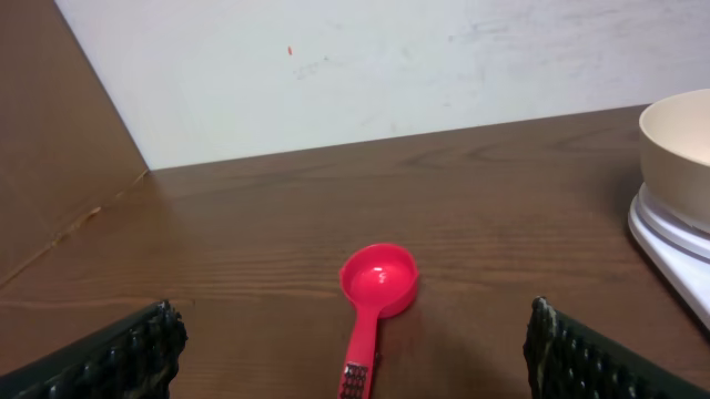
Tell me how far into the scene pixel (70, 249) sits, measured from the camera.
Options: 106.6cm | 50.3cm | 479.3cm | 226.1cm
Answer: 50.3cm
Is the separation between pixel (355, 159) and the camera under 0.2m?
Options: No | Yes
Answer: No
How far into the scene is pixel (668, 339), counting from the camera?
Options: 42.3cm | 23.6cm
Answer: 23.6cm
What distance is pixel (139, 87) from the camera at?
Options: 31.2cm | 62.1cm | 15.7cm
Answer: 62.1cm
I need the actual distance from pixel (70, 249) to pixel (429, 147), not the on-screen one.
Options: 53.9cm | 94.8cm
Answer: 53.9cm
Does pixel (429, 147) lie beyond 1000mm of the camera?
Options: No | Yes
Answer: No
